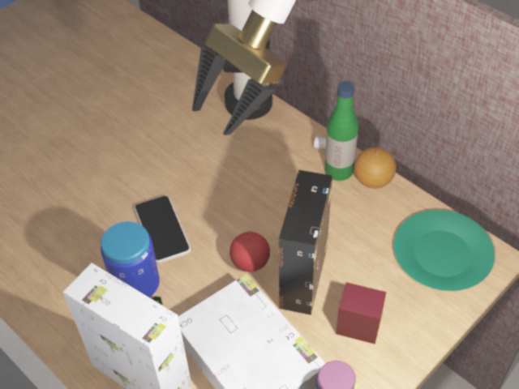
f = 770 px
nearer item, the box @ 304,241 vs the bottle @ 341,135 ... the box
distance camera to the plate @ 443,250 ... 4.7 feet
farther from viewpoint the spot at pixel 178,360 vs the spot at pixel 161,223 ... the spot at pixel 161,223
